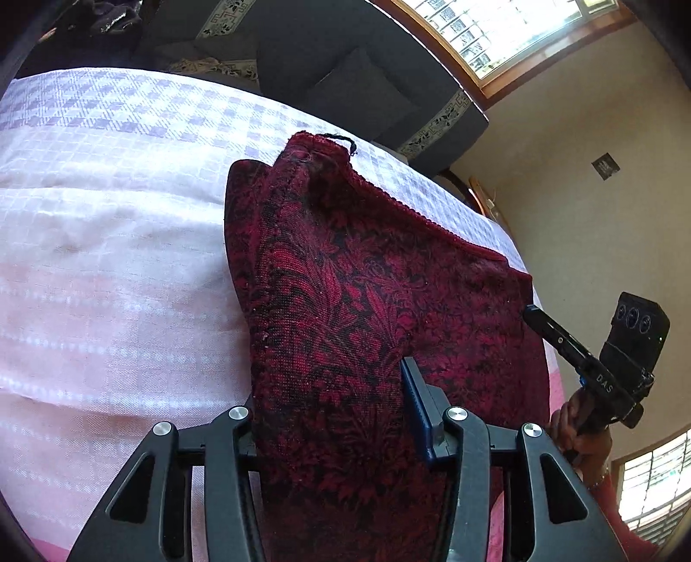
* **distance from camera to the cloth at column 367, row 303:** 11.0 centimetres
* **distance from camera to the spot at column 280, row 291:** 8.5 centimetres
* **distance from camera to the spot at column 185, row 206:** 12.6 centimetres
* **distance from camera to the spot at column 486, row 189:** 171.1 centimetres
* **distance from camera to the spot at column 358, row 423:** 8.6 centimetres
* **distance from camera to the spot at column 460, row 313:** 17.3 centimetres
